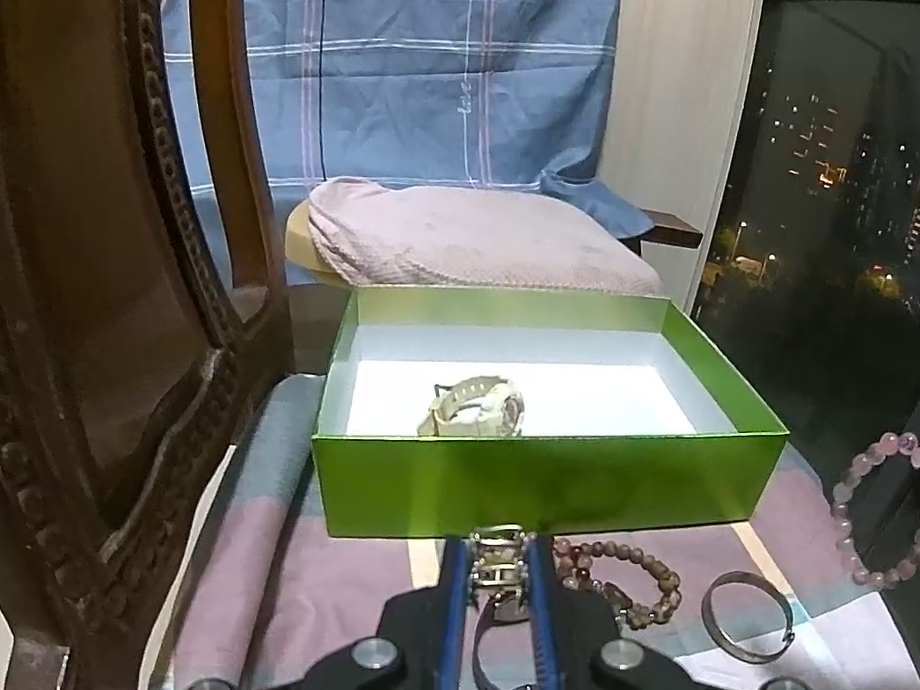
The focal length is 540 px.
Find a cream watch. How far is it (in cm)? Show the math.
Position in the image: (474, 411)
Endpoints: (429, 407), (524, 407)
Apparent span = 524 − 429 = 95 px
Actual span ≈ 6.6 cm
Distance = focal length × actual span ÷ apparent span = 540 × 6.6 ÷ 95 = 37.5 cm
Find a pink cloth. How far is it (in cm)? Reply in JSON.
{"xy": [354, 576], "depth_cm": 27.4}
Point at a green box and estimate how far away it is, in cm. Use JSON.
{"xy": [547, 484], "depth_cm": 28.8}
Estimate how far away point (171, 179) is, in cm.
19.9
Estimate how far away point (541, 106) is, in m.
0.956
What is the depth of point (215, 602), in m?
0.204
